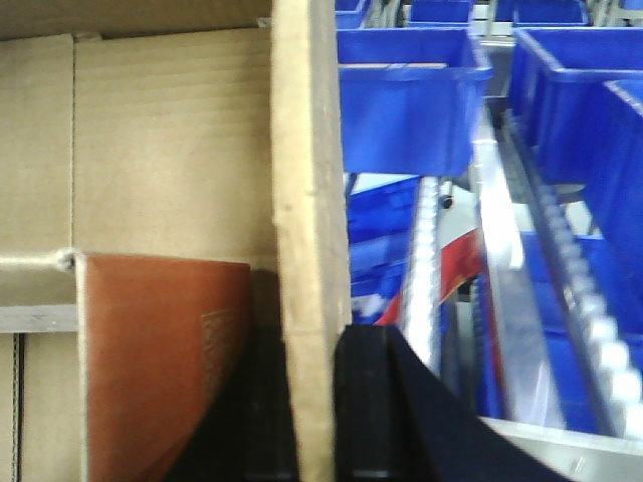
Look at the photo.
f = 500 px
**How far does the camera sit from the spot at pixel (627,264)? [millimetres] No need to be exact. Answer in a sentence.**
From where the picture was taken, the spot at pixel (627,264) is about 584 mm away.

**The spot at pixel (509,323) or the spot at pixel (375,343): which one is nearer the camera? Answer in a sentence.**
Of the two, the spot at pixel (509,323) and the spot at pixel (375,343), the one nearest the camera is the spot at pixel (375,343).

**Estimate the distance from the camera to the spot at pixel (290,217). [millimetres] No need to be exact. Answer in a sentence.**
Looking through the camera, the spot at pixel (290,217) is about 79 mm away.

